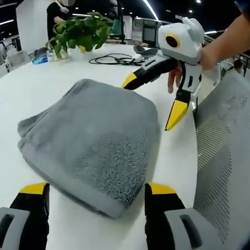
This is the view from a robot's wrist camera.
Question: camera to the spot at pixel x=59, y=37 distance pls
Answer: approximately 45.8 cm

Question: Estimate the distance between the camera and the spot at pixel x=104, y=65.
Answer: approximately 51.3 cm

Question: Which is farther away in this picture, the spot at pixel x=189, y=177 or the spot at pixel x=47, y=181?
Answer: the spot at pixel x=189, y=177

Question: What's the 3D distance the spot at pixel x=31, y=172 to the spot at pixel x=47, y=181?
Answer: approximately 3.2 cm

